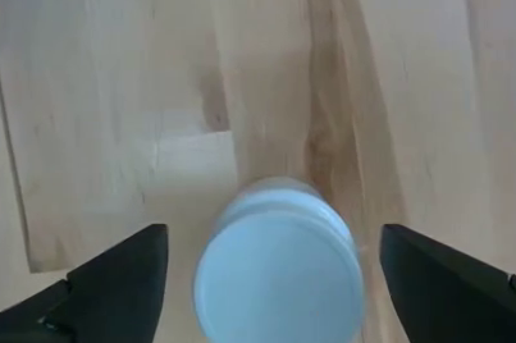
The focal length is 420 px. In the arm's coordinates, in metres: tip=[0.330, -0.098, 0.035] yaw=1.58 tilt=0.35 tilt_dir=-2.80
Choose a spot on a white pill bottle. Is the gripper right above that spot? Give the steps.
White pill bottle: at (278, 275)
Going straight down, the gripper lands at: (285, 245)
Error right in the image: about -0.001 m
Error up in the image: about -0.001 m
Image right, in the arm's axes = (cos(yaw), sin(yaw)) = (cos(1.58), sin(1.58)) = (-0.009, 1.000)
Image up, in the arm's axes = (-sin(yaw), cos(yaw)) = (-1.000, -0.009)
Move = error right * image right + error up * image up = -0.001 * (-0.009, 1.000) + (-0.001) * (-1.000, -0.009) = (0.001, -0.001) m
Goal = tip + move = (0.330, -0.098) + (0.001, -0.001) = (0.331, -0.099) m
Length of the move = sqrt(0.001^2 + (-0.001)^2) = 0.001 m
Lined up (within 0.02 m)? 0.001 < 0.02, so yes
